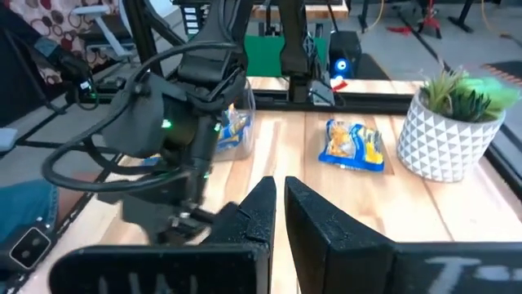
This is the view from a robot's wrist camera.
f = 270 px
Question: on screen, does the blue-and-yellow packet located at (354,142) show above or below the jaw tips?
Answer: The blue-and-yellow packet located at (354,142) appears above the jaw tips in the photo.

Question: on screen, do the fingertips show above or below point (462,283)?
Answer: In the camera image, the fingertips are above point (462,283).

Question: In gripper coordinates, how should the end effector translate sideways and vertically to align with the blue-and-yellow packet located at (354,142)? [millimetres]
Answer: It's 167 mm right and 113 mm down.

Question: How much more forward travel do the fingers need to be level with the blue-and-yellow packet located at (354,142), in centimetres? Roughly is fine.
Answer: 37 cm from the fingertips.

